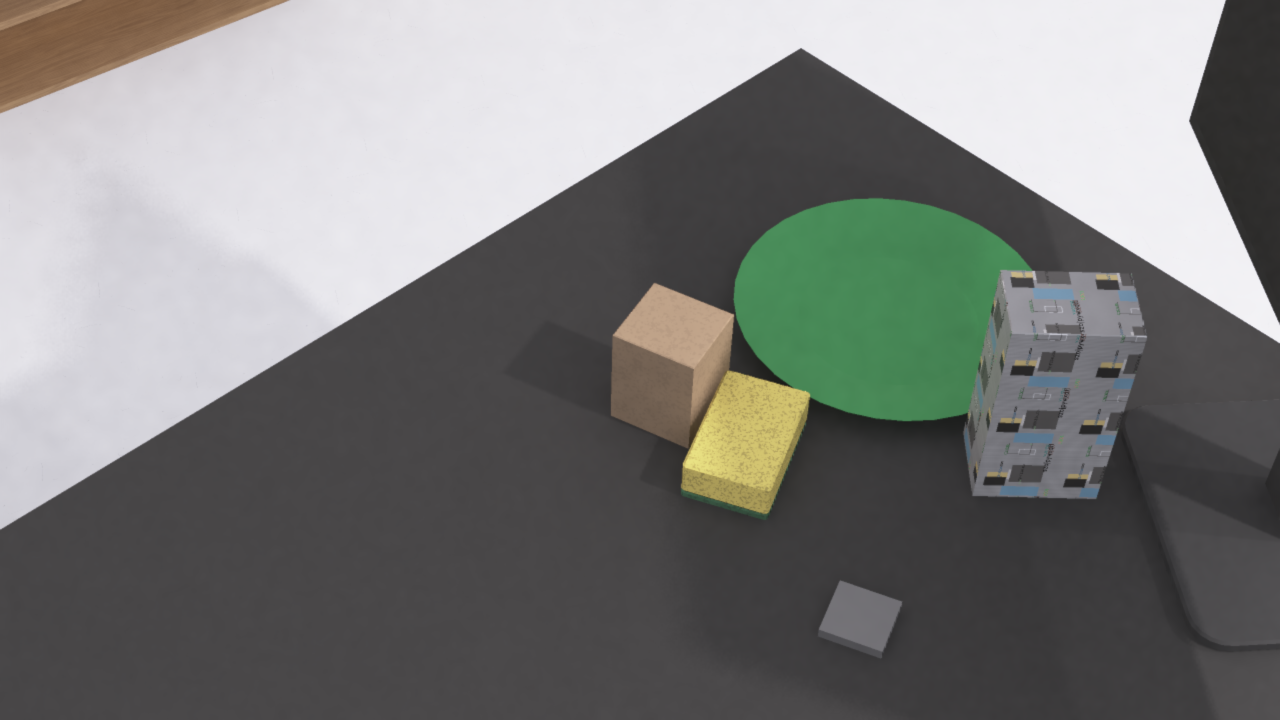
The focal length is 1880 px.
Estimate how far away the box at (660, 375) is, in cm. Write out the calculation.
Physical span ≈ 10.4 cm
Edges: (639, 426), (693, 299)
Span in the image = √((693 − 639)² + (426 − 299)²) = 138 px
Depth = focal length × physical span ÷ span in the image = 1880 × 10.4 ÷ 138 = 141.7 cm
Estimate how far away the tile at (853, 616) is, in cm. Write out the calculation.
Physical span ≈ 4.5 cm
Edges: (828, 607), (891, 630)
Span in the image = √((891 − 828)² + (630 − 607)²) = 67 px
Depth = focal length × physical span ÷ span in the image = 1880 × 4.5 ÷ 67 = 126.3 cm
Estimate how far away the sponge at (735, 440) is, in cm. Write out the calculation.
Physical span ≈ 7.0 cm
Edges: (700, 426), (790, 462)
Span in the image = √((790 − 700)² + (462 − 426)²) = 97 px
Depth = focal length × physical span ÷ span in the image = 1880 × 7.0 ÷ 97 = 135.7 cm
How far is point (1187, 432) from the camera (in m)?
1.40
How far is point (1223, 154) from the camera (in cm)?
139.2
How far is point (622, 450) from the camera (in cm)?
138.5
